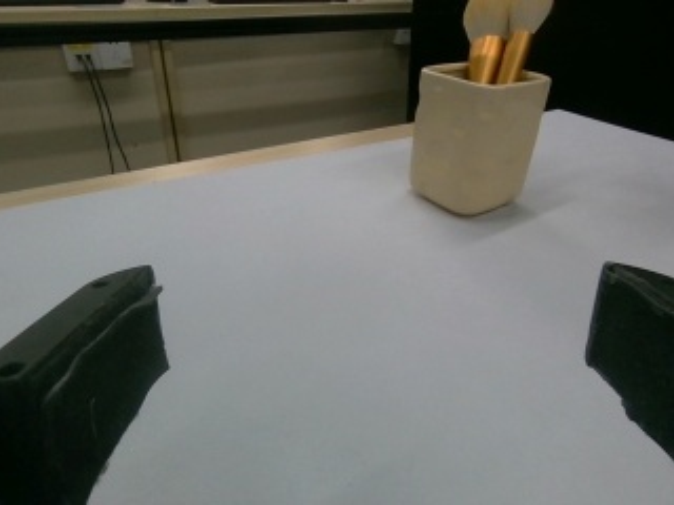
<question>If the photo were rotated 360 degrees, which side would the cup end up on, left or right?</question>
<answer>right</answer>
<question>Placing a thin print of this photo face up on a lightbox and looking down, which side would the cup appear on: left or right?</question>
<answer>right</answer>
